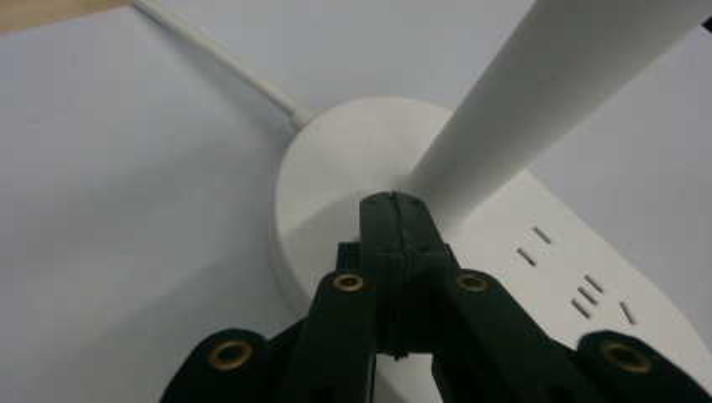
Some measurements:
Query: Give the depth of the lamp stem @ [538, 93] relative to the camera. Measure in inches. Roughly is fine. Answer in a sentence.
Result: The depth of the lamp stem @ [538, 93] is 3 in.
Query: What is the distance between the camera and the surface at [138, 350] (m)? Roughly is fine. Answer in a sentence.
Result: The camera sees the surface at [138, 350] at a depth of 0.11 m.
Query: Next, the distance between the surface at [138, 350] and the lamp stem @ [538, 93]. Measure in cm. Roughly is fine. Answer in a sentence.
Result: The segment joining the surface at [138, 350] and the lamp stem @ [538, 93] has a length of 13 cm.
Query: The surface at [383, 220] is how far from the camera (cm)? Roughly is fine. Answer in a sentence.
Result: The surface at [383, 220] lies at roughly 9 cm from the camera.
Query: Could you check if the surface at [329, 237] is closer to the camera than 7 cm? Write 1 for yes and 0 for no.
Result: 0
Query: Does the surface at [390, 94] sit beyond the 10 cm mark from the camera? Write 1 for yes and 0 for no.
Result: 1
